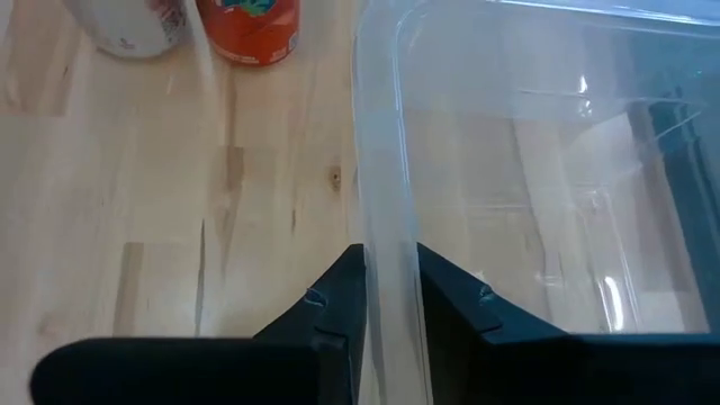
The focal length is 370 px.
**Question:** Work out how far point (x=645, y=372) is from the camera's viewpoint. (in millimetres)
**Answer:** Estimated at 36 millimeters.

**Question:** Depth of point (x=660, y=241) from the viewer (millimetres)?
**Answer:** About 283 millimeters.

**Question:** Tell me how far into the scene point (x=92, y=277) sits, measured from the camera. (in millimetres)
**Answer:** Point (x=92, y=277) sits about 208 millimeters away.

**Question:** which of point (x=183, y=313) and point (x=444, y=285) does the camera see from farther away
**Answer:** Point (x=183, y=313) is further away.

